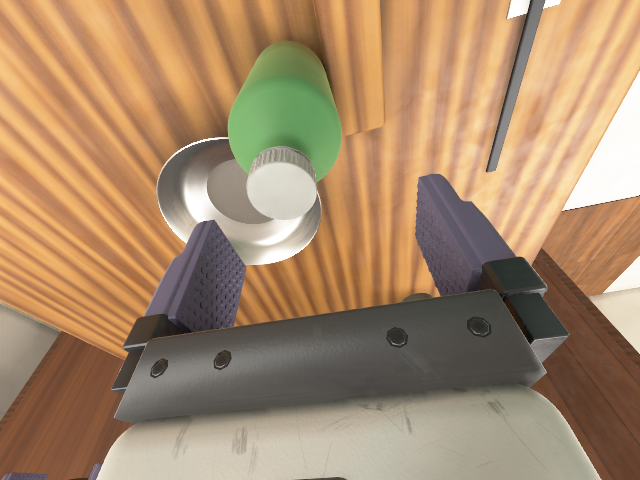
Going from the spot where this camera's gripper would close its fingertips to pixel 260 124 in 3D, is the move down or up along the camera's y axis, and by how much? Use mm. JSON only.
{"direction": "up", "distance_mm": 67}

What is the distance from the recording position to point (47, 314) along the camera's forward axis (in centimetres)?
60.5

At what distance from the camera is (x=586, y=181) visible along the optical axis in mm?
1322

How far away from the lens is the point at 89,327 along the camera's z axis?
65.7cm

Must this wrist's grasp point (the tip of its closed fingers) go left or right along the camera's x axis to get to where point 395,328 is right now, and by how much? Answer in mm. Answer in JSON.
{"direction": "right", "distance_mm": 18}

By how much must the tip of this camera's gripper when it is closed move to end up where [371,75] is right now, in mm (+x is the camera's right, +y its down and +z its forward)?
(55, -170, 146)

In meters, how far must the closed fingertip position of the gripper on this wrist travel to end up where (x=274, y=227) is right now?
0.320

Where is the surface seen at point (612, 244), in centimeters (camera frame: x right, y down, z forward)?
(189.6, 2.9, 168.1)

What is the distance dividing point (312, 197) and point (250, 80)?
102 millimetres

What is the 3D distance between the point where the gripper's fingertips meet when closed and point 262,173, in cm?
4.3

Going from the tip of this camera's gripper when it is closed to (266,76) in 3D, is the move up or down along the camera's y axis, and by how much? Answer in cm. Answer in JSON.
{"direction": "up", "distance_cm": 10.1}

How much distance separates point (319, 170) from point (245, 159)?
0.176 feet

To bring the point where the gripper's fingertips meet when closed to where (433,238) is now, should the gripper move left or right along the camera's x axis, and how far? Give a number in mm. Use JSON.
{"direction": "right", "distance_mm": 46}

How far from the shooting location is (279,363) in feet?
0.201

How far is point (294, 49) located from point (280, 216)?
17.8cm

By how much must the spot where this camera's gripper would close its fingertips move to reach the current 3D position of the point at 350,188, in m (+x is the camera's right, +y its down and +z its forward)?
(0.048, -0.075, 0.278)

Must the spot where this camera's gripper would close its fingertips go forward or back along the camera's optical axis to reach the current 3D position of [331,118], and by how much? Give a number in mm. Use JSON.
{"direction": "forward", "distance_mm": 48}

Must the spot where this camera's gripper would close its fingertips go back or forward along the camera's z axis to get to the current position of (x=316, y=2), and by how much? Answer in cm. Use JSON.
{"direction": "forward", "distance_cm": 10.4}

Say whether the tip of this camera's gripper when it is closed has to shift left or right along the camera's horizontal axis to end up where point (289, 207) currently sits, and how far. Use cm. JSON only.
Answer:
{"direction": "left", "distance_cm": 1.8}

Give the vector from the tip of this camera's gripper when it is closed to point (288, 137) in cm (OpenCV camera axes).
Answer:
(-2.0, -5.8, 3.0)
